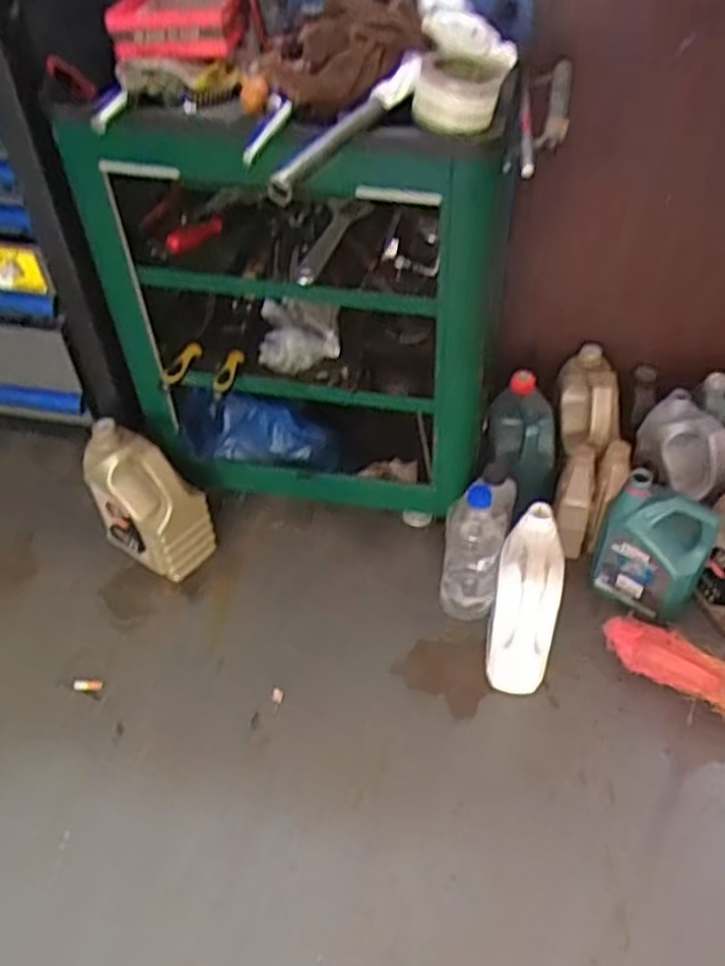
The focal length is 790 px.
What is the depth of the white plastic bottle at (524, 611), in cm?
133.9
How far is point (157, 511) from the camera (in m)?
1.43
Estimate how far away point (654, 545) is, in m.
1.38
